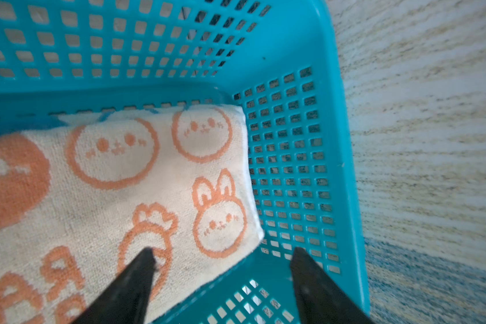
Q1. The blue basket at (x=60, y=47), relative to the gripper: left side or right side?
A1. left

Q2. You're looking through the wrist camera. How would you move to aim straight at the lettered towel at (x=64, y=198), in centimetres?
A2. Slide 8.2 centimeters left and 2.1 centimeters up.

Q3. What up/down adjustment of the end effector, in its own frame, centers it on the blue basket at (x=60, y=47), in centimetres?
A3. Shift 8.7 centimeters up.

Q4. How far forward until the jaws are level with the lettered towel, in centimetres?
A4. 2.0 centimeters.

